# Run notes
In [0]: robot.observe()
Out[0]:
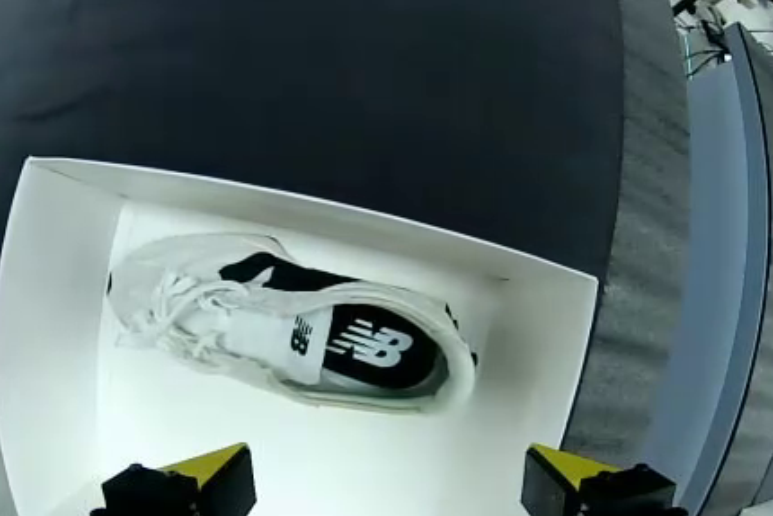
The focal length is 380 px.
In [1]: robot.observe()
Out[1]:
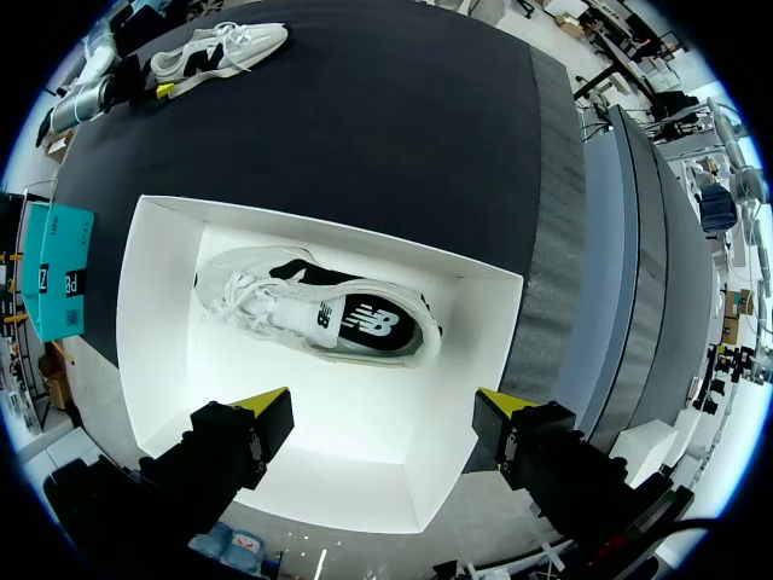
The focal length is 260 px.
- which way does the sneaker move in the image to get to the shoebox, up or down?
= down
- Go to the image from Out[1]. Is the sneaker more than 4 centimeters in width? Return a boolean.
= true
